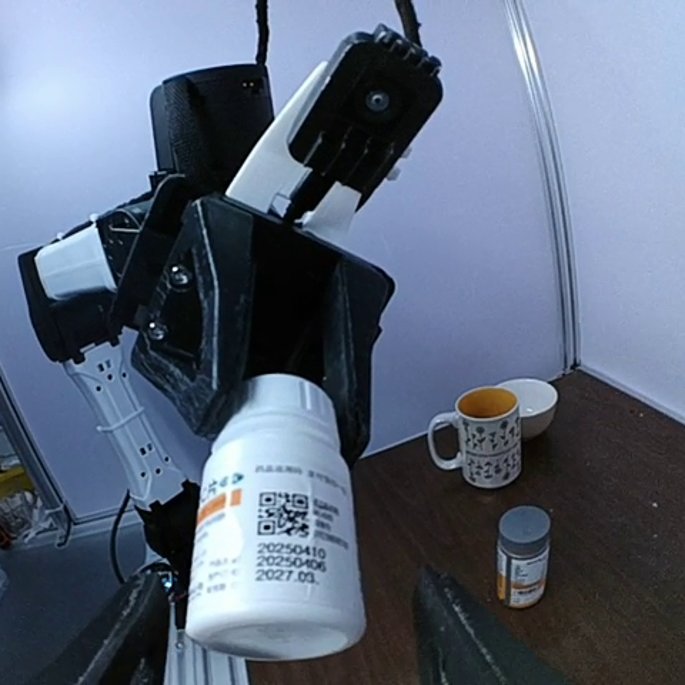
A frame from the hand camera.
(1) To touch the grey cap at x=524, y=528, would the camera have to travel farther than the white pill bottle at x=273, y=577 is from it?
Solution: yes
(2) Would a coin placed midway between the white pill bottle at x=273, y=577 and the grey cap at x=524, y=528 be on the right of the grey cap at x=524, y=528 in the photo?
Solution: no
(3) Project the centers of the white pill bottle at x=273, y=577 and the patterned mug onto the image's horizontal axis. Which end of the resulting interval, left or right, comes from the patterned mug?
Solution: right
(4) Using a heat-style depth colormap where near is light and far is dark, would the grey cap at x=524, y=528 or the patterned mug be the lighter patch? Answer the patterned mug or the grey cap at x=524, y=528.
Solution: the grey cap
